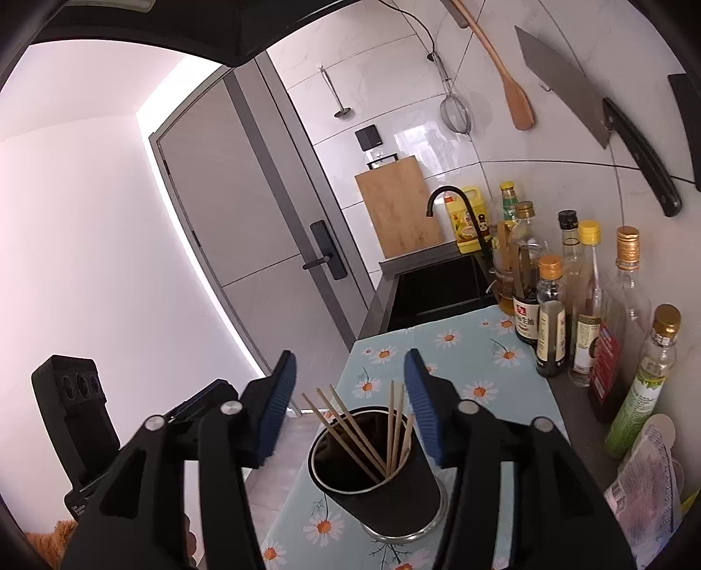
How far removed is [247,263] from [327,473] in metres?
1.28

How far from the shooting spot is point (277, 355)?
159.2 centimetres

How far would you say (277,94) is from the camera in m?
0.91

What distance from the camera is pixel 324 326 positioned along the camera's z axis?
139.7 cm

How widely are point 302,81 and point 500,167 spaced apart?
84.5 cm

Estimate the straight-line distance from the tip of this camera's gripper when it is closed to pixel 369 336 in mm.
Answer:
600

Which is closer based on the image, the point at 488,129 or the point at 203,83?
the point at 488,129

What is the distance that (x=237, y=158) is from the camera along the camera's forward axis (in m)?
1.10

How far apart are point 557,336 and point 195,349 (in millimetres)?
1565

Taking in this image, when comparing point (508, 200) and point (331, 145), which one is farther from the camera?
point (331, 145)

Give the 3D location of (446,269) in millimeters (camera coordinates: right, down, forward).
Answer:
(375, -82, 978)

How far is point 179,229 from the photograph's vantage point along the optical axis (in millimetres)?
1355

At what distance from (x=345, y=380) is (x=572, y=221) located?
534 mm

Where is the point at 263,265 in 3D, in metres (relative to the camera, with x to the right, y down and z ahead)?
(-0.434, -0.130, 1.332)

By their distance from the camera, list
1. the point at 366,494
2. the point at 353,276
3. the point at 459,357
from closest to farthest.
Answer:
the point at 366,494
the point at 459,357
the point at 353,276

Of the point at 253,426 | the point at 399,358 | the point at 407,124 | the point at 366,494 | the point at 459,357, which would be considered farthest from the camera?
the point at 407,124

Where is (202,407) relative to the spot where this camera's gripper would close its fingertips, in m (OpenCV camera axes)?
(-0.094, 0.038, 0.013)

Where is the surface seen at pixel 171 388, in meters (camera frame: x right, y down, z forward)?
(-0.909, 0.504, 1.106)

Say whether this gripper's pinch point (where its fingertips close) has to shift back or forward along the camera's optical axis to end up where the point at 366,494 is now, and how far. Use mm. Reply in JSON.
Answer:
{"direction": "forward", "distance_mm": 41}

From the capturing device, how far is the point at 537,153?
1.182ft

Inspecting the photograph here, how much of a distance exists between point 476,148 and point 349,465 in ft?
3.31

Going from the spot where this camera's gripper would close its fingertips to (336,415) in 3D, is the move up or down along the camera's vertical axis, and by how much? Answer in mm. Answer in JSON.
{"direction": "down", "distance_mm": 92}

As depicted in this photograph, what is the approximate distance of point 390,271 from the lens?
1.10 m

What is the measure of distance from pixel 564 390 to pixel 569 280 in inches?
6.74

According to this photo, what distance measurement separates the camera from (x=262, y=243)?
1276mm

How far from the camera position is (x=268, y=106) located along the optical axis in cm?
95.2

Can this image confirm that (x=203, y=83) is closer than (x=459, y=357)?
No
